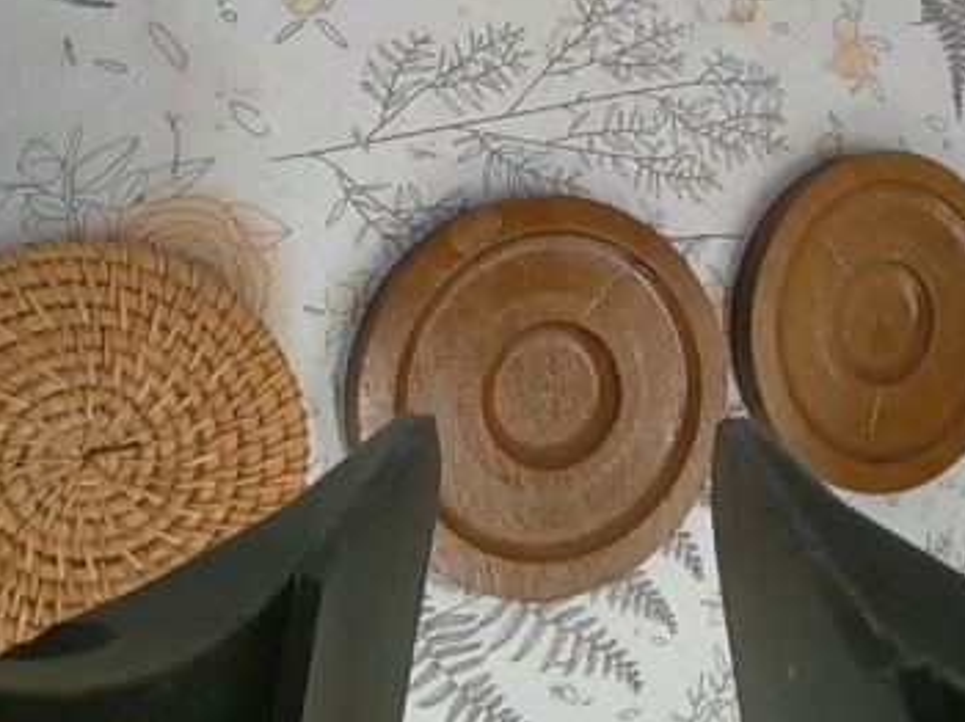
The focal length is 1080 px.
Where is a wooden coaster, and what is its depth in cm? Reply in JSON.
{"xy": [544, 326], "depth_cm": 28.9}
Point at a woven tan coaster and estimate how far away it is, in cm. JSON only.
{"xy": [78, 411], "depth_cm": 24.1}
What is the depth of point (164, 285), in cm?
24.7
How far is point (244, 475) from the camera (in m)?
0.26
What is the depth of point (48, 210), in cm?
24.1
